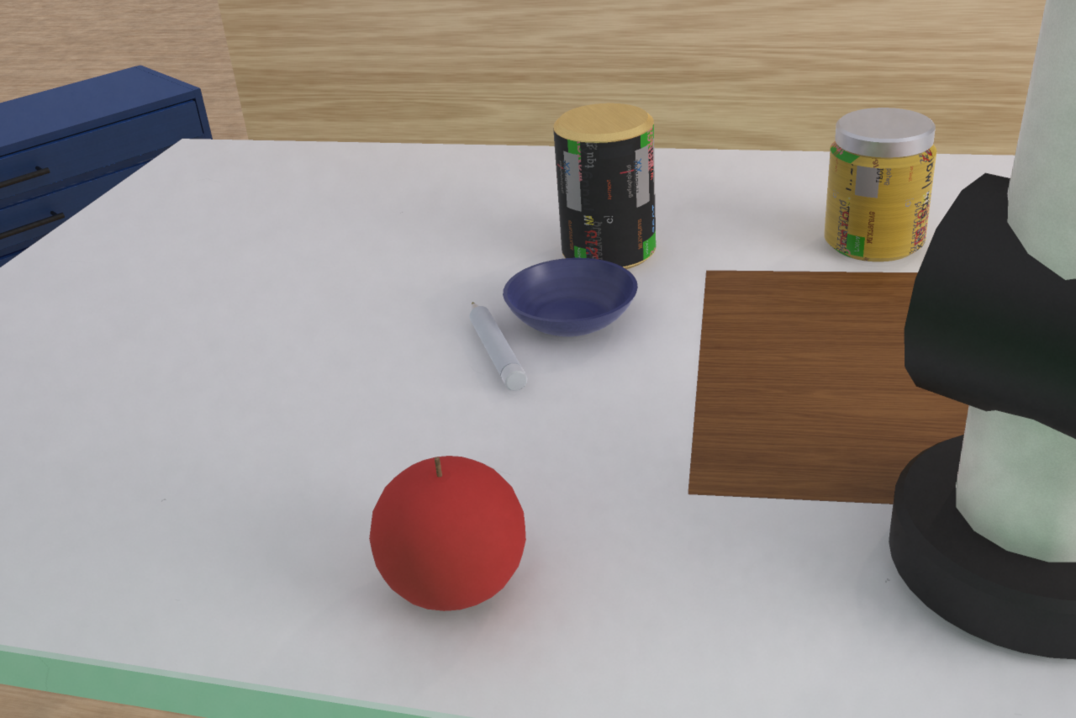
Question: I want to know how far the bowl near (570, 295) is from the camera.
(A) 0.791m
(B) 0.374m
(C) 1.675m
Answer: (A)

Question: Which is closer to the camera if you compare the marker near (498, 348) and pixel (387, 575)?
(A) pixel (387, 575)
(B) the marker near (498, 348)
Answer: (A)

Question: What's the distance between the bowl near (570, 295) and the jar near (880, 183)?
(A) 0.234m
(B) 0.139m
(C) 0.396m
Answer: (A)

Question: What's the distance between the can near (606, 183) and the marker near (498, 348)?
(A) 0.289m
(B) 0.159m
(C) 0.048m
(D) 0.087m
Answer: (B)

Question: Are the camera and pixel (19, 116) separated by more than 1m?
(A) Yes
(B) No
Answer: (A)

